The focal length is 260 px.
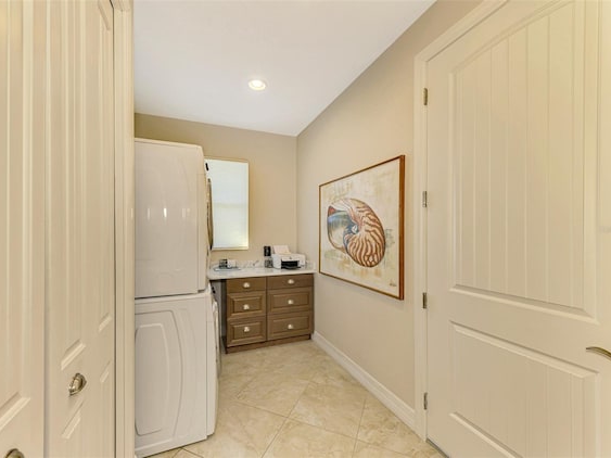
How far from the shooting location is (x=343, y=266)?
97.3 inches

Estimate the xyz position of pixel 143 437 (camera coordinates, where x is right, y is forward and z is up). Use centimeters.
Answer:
(-92, 141, -118)

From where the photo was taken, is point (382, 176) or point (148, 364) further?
point (382, 176)

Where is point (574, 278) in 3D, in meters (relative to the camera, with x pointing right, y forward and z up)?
(0.98, 1.01, -0.18)

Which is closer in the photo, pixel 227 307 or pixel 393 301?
pixel 393 301

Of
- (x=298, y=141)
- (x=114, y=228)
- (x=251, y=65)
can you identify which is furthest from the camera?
(x=298, y=141)

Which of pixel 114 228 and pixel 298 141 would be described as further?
pixel 298 141

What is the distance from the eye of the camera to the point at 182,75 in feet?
7.02

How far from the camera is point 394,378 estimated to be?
1.87m

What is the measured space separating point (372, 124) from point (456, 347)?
1637 mm

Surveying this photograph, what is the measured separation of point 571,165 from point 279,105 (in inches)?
92.8

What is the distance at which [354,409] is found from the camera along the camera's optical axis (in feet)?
6.23

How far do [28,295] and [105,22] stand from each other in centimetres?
106

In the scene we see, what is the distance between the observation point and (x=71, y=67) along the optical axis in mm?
677

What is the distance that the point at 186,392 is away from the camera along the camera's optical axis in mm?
1498

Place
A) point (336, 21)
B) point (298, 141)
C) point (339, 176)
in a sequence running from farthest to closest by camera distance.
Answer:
point (298, 141) > point (339, 176) > point (336, 21)

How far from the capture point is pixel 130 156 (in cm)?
112

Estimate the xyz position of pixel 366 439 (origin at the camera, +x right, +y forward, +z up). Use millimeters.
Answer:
(368, 1638, -1304)

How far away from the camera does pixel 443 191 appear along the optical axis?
1.51 metres

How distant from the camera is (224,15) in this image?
5.19ft

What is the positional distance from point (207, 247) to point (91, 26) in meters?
1.25

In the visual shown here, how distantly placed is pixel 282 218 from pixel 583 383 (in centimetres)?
294

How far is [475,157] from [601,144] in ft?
1.42
